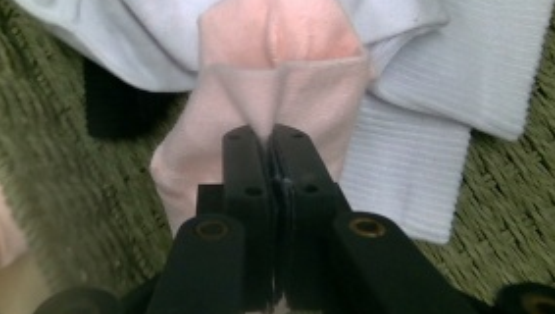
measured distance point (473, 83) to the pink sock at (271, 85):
9 centimetres
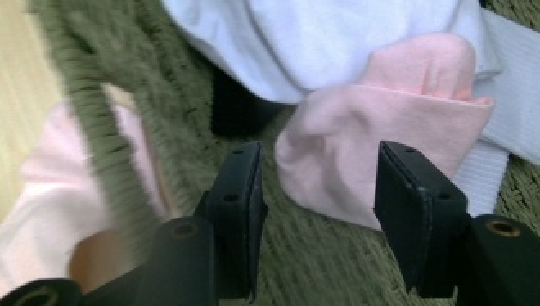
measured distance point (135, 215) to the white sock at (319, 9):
13 centimetres
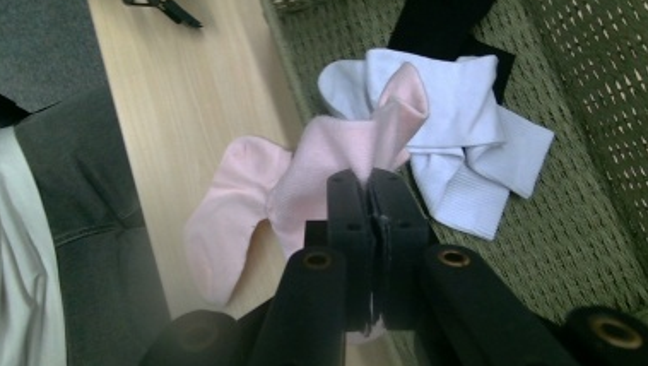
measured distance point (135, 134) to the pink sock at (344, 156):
32 centimetres
